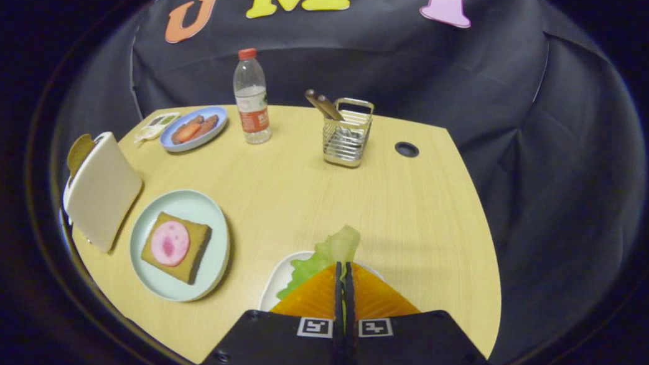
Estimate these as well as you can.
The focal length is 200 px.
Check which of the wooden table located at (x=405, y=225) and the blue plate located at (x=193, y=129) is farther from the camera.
the blue plate
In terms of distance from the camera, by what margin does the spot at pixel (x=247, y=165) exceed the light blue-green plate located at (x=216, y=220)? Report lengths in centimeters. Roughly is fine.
12 centimetres
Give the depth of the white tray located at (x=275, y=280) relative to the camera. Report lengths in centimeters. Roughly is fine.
21 centimetres
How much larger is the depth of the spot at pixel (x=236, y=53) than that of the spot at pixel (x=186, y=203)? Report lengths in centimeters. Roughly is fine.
23 centimetres
